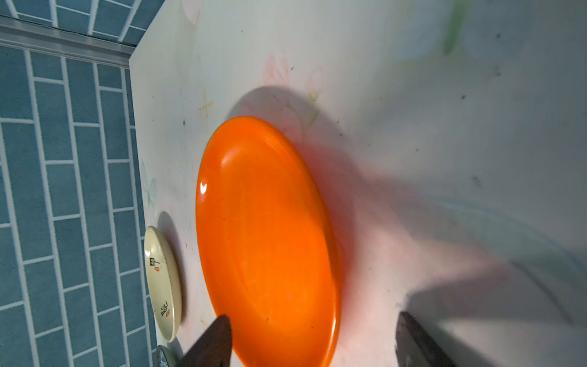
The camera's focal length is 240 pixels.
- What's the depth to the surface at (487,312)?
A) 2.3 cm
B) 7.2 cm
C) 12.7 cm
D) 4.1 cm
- B)
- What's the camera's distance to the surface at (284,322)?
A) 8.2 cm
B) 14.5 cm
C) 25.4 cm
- B)
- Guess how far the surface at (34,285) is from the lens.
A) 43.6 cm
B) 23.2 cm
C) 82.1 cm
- A)
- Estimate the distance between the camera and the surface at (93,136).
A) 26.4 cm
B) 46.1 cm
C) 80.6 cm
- B)
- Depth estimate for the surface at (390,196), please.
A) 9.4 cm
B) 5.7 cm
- A)
